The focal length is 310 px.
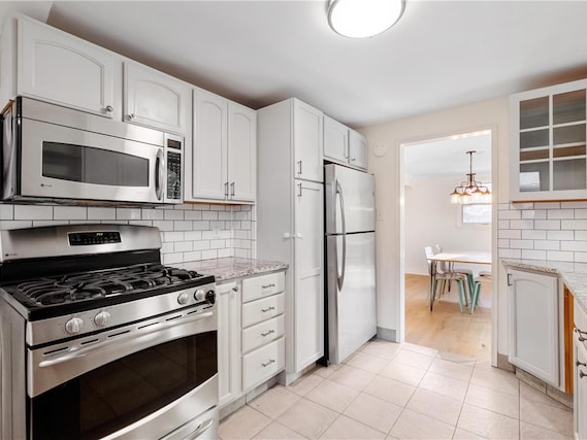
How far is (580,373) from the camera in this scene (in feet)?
4.29

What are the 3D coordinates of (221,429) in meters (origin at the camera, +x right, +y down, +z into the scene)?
(-0.43, 1.25, 1.84)

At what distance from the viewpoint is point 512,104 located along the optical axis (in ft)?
7.54

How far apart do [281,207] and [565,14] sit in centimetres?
189

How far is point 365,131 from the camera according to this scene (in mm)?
3332

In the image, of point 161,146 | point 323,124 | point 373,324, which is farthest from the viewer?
point 373,324

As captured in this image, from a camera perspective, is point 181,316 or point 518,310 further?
point 518,310

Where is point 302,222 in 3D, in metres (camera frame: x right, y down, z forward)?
(0.07, 0.02, 2.34)

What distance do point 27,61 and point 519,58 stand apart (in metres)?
2.65

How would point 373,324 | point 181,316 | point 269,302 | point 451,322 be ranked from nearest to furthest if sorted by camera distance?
point 181,316, point 269,302, point 373,324, point 451,322

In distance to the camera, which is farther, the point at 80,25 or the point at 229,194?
the point at 229,194

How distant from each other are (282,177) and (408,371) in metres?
1.86

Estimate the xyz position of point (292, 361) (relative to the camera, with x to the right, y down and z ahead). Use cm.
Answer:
(-1, 104, 227)

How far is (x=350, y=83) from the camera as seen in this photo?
2.29 metres

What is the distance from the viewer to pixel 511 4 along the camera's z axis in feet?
4.71

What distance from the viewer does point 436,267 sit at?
4388 millimetres

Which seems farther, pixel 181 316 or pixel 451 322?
pixel 451 322

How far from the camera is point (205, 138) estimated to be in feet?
6.89

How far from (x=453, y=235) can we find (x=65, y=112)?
657 centimetres

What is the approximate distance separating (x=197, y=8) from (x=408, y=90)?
1630 mm

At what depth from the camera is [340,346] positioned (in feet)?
8.46

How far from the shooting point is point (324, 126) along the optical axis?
8.59 ft

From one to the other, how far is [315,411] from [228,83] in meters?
2.35
